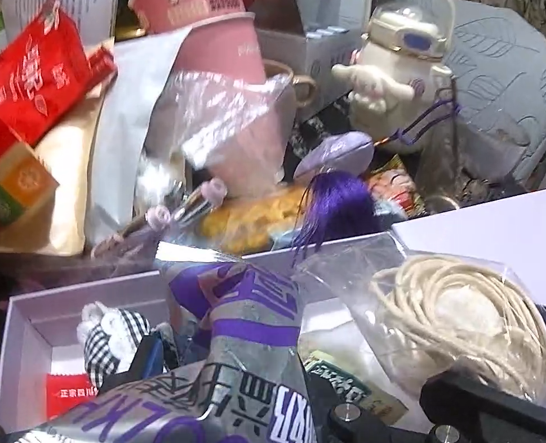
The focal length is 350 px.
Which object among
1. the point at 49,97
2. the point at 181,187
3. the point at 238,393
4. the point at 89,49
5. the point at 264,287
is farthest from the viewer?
the point at 89,49

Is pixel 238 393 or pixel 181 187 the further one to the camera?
pixel 181 187

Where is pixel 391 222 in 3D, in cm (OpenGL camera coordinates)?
(7.3, 0.0, -20.3)

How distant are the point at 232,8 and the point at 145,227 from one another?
0.547 feet

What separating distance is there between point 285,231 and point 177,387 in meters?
0.127

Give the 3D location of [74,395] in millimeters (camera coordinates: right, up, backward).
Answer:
(-109, -97, -152)

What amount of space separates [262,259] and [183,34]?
0.144m

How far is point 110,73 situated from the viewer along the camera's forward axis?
20.3cm

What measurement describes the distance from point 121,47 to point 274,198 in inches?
6.27

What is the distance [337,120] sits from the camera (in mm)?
411

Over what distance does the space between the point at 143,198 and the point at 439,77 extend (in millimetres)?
289

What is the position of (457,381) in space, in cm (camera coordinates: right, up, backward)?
(5.2, -4.1, -7.7)

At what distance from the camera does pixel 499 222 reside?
0.655 ft

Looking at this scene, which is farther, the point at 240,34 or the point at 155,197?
the point at 240,34

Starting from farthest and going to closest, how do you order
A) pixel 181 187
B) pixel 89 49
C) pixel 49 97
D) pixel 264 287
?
pixel 89 49 > pixel 49 97 > pixel 181 187 > pixel 264 287

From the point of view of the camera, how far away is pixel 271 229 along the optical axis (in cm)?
18.7

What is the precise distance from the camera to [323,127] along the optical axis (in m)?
0.397

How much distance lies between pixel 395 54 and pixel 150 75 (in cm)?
22.6

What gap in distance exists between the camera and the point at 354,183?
20.1 cm

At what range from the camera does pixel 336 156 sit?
8.83 inches

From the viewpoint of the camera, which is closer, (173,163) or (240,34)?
(173,163)

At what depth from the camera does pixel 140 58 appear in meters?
0.198

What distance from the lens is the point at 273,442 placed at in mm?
53
